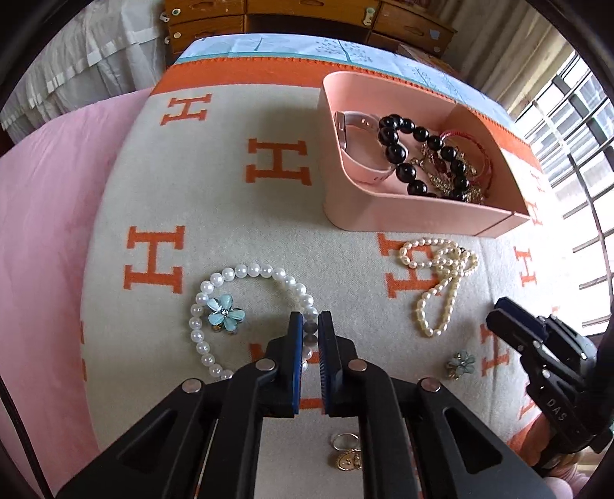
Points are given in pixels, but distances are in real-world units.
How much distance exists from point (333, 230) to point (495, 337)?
168mm

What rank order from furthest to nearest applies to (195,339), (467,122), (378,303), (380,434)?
(467,122) → (378,303) → (195,339) → (380,434)

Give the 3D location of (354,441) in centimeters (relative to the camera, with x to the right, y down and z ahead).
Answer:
(3.0, 11.2, 11.2)

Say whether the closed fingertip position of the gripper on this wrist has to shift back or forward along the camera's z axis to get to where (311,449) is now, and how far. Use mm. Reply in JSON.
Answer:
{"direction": "back", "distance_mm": 22}

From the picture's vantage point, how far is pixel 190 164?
0.488 ft

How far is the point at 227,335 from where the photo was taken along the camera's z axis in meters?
0.122

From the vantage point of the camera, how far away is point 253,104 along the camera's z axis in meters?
0.174

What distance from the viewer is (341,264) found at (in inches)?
5.63

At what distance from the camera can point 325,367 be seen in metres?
0.080

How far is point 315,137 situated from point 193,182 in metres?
0.099

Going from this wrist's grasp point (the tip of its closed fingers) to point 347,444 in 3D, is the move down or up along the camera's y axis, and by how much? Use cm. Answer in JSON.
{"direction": "down", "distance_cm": 7.8}

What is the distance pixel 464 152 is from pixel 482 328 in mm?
171

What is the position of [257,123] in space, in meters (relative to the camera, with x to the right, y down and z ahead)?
(-0.040, -0.113, 0.168)

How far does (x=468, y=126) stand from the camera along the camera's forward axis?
166mm

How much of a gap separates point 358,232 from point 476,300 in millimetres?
113

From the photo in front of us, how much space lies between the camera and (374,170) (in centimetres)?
15.1

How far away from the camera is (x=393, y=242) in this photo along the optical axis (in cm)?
15.3

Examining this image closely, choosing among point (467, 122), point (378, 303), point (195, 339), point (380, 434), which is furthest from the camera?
point (467, 122)

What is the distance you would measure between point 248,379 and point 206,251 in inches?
3.47

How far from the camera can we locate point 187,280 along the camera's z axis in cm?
12.7

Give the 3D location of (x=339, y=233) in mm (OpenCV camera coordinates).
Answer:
(21, -17, 149)

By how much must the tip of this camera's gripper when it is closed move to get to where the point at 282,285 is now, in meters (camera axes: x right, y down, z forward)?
(-0.013, -0.021, 0.004)

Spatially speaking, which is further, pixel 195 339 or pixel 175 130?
pixel 175 130

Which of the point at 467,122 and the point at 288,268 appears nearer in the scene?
the point at 288,268

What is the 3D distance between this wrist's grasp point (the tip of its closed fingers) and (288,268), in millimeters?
32

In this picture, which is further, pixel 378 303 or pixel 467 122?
pixel 467 122

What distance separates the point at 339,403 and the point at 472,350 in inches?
5.46
